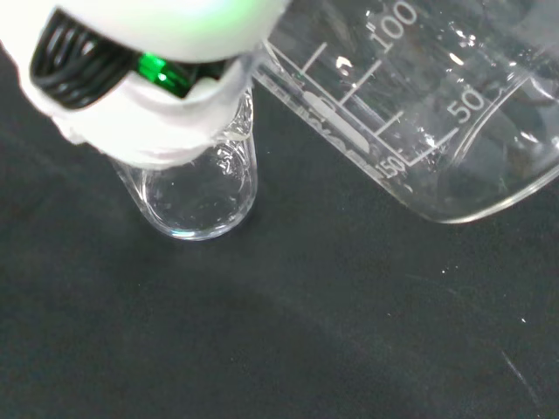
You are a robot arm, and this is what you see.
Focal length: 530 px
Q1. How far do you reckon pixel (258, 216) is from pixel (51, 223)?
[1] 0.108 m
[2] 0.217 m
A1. 1

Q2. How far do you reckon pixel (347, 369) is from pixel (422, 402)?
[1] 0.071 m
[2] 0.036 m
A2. 2

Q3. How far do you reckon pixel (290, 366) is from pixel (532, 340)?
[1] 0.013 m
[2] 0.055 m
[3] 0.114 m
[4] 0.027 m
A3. 3

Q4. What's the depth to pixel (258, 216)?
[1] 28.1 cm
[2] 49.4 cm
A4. 1

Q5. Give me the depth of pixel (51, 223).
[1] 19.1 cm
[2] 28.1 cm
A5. 2

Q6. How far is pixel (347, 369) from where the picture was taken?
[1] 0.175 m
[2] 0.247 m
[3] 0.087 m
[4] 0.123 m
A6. 2

